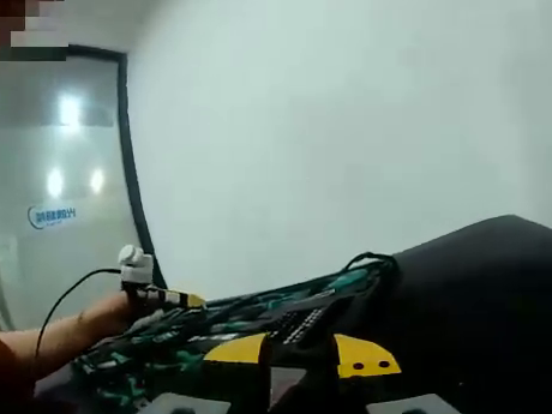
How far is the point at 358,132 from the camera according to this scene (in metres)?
0.538

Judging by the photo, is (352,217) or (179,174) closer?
(352,217)

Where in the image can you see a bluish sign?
(57, 216)

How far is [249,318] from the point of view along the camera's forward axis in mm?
330

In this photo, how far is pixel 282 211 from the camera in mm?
672

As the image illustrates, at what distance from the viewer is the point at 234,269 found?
0.795 m

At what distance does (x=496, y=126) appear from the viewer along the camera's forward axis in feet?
1.173

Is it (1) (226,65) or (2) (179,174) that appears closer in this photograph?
(1) (226,65)

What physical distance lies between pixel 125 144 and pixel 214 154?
27.43 inches

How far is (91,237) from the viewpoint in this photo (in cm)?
88.9

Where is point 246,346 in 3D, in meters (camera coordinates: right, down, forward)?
(-0.014, 0.058, 0.096)

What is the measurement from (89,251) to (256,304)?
0.896 metres

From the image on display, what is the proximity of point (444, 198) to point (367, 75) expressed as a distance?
331mm

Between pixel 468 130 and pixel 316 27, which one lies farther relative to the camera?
pixel 316 27

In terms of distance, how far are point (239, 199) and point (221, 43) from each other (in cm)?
56.9

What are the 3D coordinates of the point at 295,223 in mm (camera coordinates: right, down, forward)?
(51, 43, 653)

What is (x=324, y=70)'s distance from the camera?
56.5 cm

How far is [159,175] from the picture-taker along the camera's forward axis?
3.274 feet
